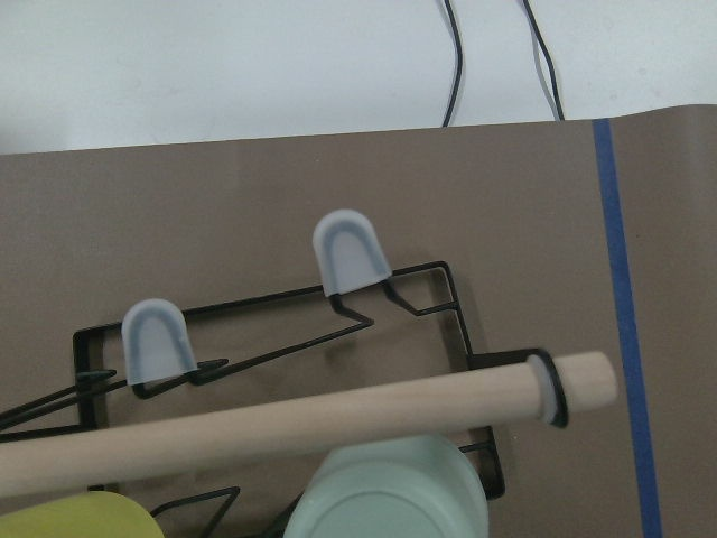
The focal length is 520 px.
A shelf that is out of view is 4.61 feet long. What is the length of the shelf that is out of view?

4.61 feet

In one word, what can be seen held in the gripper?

Nothing

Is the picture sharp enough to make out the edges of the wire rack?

Yes, the edges of the wire rack are clear enough to make out.

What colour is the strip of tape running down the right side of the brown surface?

The strip of tape is blue.

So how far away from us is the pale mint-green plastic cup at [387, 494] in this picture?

147 millimeters

